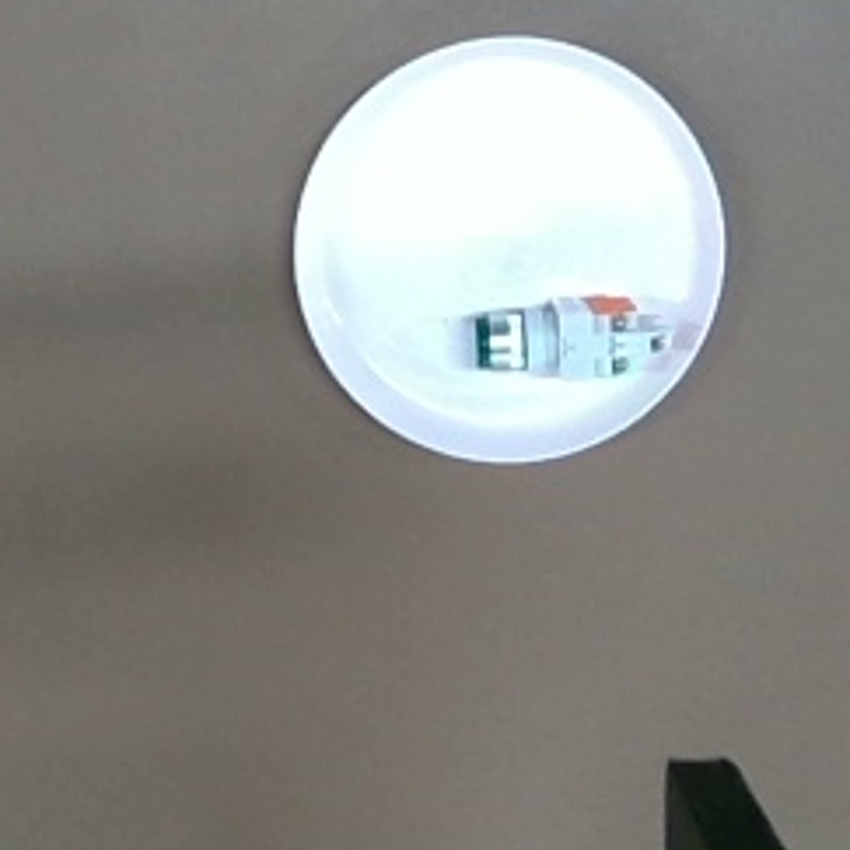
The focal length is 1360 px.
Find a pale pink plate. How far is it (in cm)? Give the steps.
Position in the image: (438, 204)
Edge pixels: (295, 250), (725, 250)
Size in pixels = 725 - 295 = 430 px
Actual size ≈ 18.5 cm
Distance = focal length × actual size / size in pixels = 1360 × 18.5 / 430 = 58.5 cm
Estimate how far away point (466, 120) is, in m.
0.584
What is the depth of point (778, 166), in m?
0.589
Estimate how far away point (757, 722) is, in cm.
63.2
